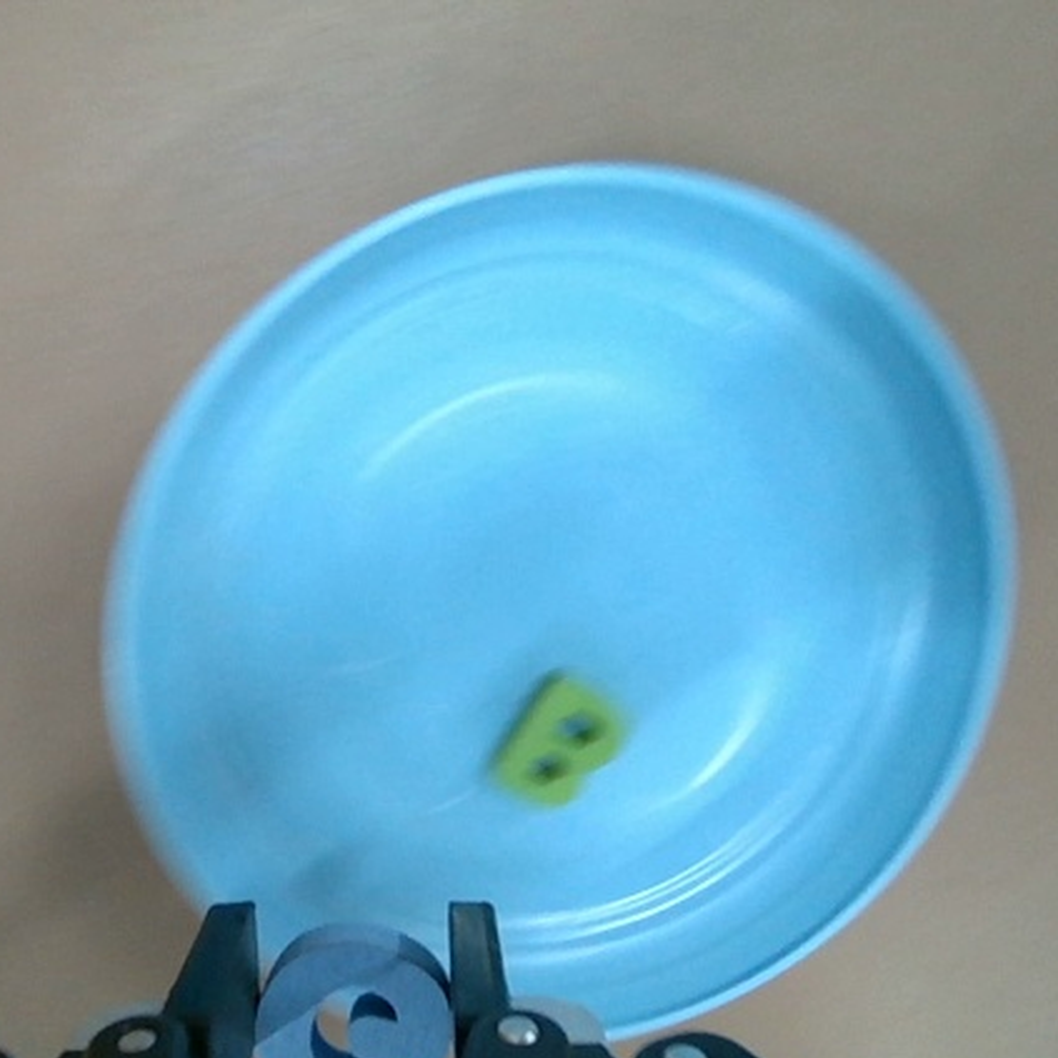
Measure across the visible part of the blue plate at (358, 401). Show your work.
Actual size ≈ 19.6 cm
Edges: (139, 482), (995, 689)
Size in the image = sqrt((995 - 139)^2 + (689 - 482)^2) = 881 px
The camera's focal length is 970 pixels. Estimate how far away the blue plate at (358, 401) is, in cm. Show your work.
Distance = focal length * actual size / size in the image = 970 * 19.6 / 881 = 21.6 cm
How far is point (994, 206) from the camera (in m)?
0.22
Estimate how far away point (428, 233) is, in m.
0.19
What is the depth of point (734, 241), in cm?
19.8
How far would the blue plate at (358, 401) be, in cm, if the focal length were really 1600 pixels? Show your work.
Distance = focal length * actual size / size in the image = 1600 * 19.6 / 881 = 35.6 cm
